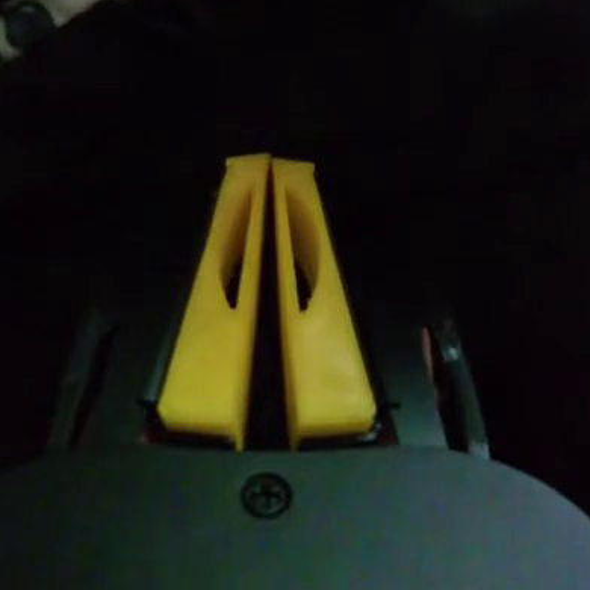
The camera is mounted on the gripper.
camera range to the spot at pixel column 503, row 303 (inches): 7.8
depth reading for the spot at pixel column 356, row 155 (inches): 7.6
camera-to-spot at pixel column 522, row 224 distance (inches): 7.6
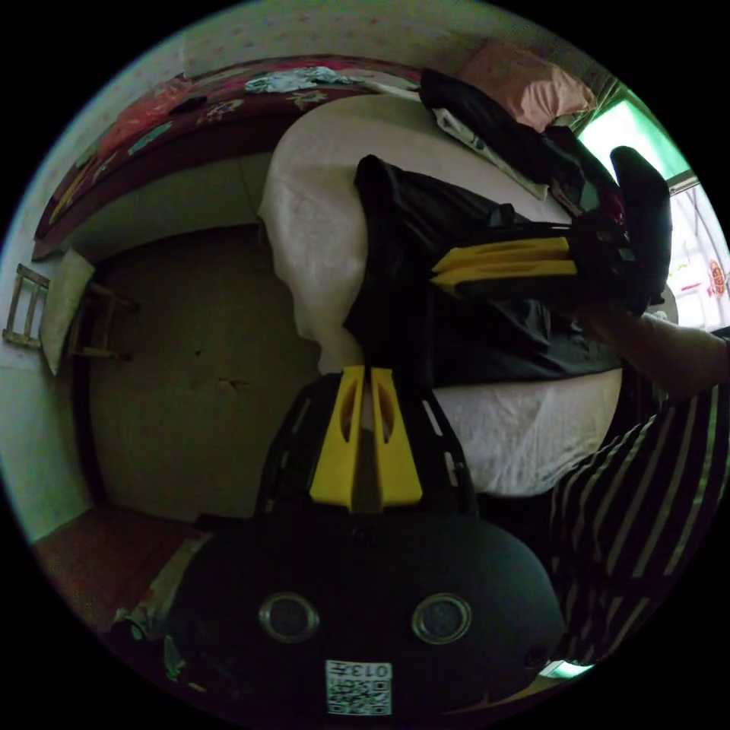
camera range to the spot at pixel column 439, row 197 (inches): 9.5
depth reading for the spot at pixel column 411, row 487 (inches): 2.5
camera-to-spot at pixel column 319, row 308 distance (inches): 8.0
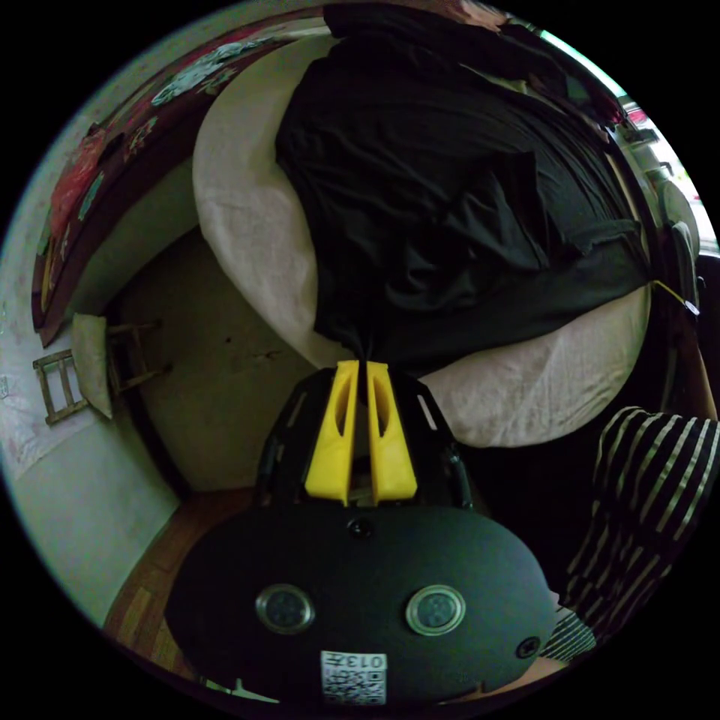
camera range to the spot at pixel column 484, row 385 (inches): 8.9
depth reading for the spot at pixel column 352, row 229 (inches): 7.2
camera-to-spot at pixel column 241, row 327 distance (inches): 40.9
